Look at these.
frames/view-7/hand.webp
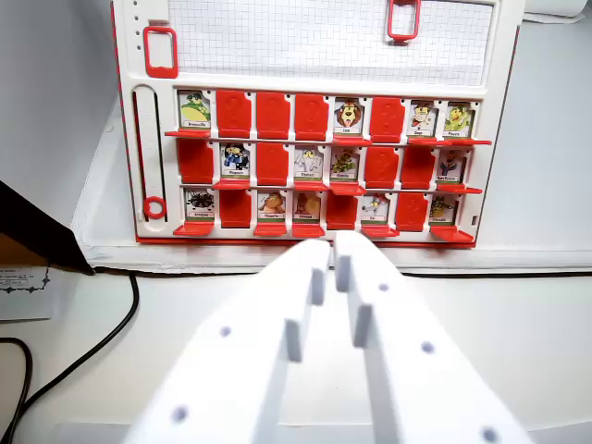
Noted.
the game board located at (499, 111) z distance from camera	0.27 m
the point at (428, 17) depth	0.25 m
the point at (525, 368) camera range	0.27 m
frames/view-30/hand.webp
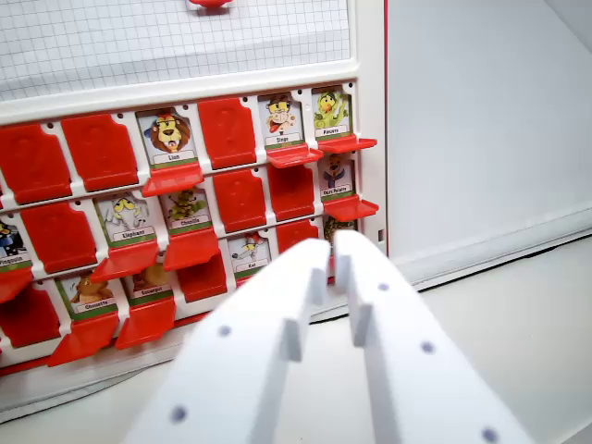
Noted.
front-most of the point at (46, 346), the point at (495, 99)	the point at (46, 346)
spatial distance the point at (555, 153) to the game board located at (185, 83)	0.31 m
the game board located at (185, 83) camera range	0.16 m
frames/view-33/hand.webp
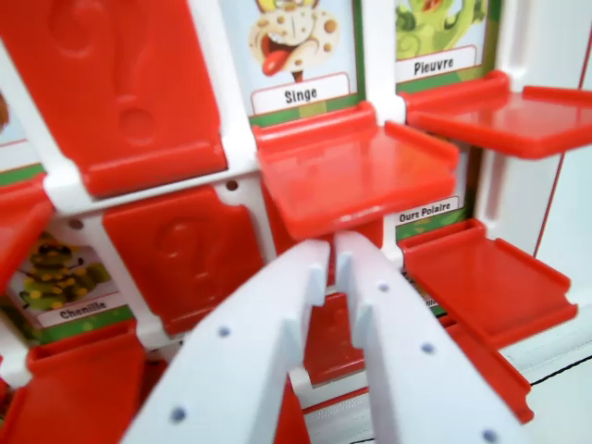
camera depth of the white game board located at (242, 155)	0.06 m
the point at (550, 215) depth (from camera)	0.10 m
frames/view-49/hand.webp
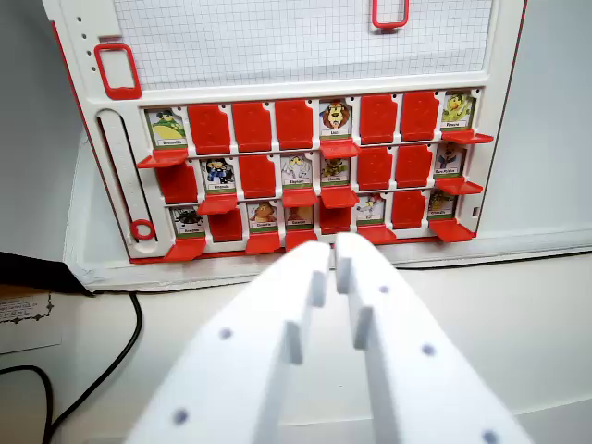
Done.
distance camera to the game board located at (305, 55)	0.22 m
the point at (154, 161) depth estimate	0.23 m
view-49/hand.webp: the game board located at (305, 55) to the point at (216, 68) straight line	0.06 m
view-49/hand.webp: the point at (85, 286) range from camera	0.28 m
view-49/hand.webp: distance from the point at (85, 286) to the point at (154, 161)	0.14 m
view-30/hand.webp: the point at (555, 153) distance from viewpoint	0.28 m
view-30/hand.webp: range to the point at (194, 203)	0.19 m
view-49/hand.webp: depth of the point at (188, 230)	0.28 m
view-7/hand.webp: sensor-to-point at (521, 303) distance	0.30 m
